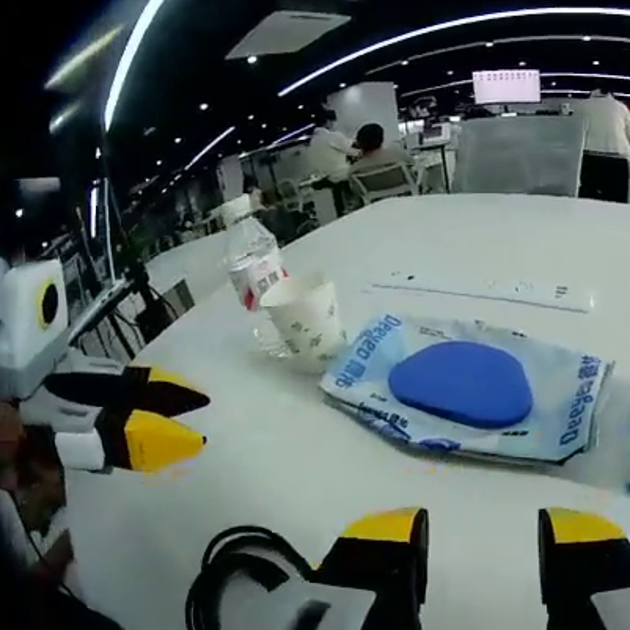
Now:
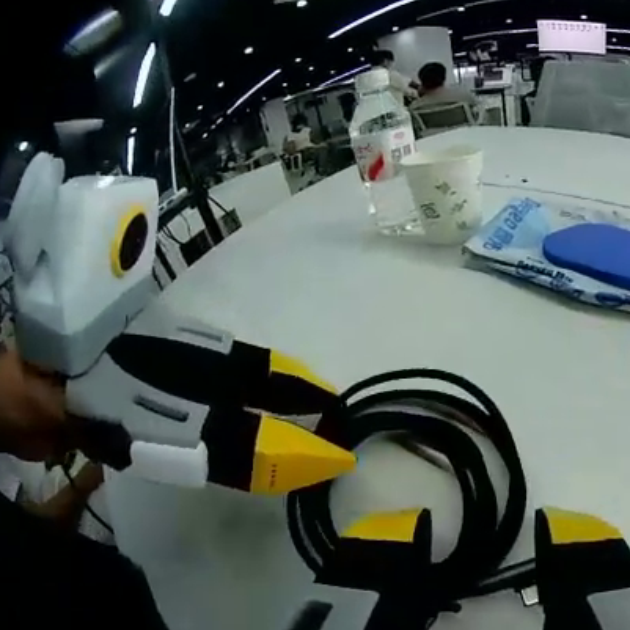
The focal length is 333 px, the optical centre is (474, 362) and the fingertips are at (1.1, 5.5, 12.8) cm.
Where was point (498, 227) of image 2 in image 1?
[351, 359]
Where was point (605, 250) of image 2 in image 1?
[450, 380]
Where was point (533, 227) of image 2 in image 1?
[386, 353]
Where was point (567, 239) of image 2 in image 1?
[413, 370]
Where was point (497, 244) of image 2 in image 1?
[348, 379]
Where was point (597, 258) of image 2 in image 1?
[437, 393]
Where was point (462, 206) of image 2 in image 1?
[319, 340]
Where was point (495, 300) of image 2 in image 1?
[339, 446]
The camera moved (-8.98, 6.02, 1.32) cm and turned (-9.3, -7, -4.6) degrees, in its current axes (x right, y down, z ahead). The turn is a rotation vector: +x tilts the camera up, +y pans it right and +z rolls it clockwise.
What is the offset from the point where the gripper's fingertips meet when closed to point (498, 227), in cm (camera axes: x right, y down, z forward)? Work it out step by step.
In image 1: (351, 359)
Lens distortion: too large to triangulate
Estimated depth ≈ 26.4 cm
Right of the camera ≈ 2.1 cm
Down from the camera ≈ -11.5 cm
From the fingertips = (right, down, depth) - fingertips = (2.1, -11.5, 26.4) - (1.1, 5.5, 12.8) = (1.0, -17.0, 13.6) cm
If I closed now, would that point be between the fingertips? no
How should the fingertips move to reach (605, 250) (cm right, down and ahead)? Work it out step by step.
In image 1: (450, 380)
Lens distortion: too large to triangulate
Estimated depth ≈ 23.5 cm
Right of the camera ≈ 10.2 cm
Down from the camera ≈ -8.8 cm
From the fingertips = (right, down, depth) - fingertips = (10.2, -8.8, 23.5) - (1.1, 5.5, 12.8) = (9.1, -14.3, 10.7) cm
If I closed now, would that point be between the fingertips? no
